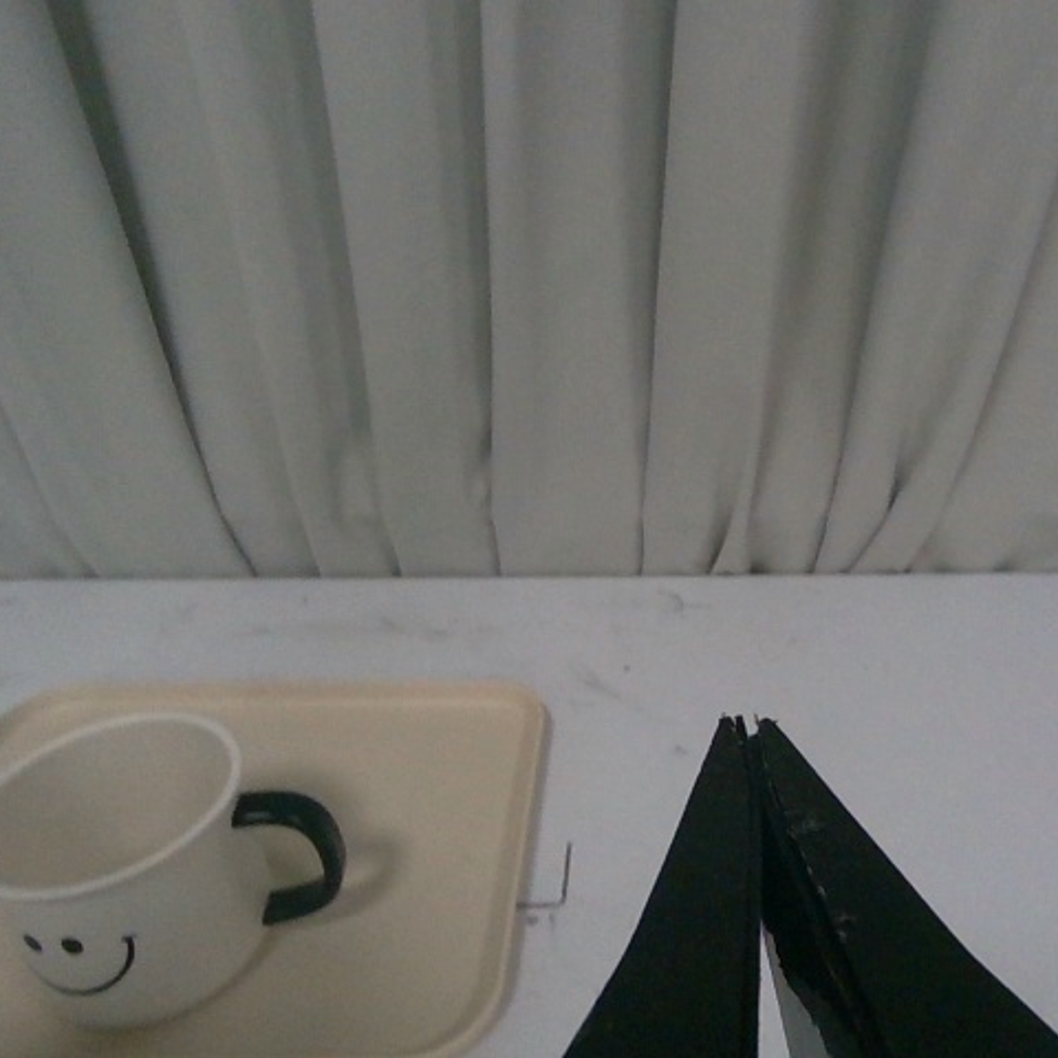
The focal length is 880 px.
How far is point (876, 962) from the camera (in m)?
0.064
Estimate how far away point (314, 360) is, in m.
0.514
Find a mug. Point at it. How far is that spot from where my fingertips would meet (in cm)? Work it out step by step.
Where the fingertips would meet: pixel (709, 736), depth ≈ 10.0 cm
Mug: pixel (162, 926), depth ≈ 31.0 cm
Ahead = object depth − fingertip depth = 31.0 − 10.0 = 21.0 cm
Right of the fingertips ≈ -17.8 cm
Down from the fingertips ≈ 11.6 cm
Total distance = √(ahead² + right² + down²) = √(21.0² + (-17.8)² + 11.6²) = 29.9 cm
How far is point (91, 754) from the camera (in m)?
0.353
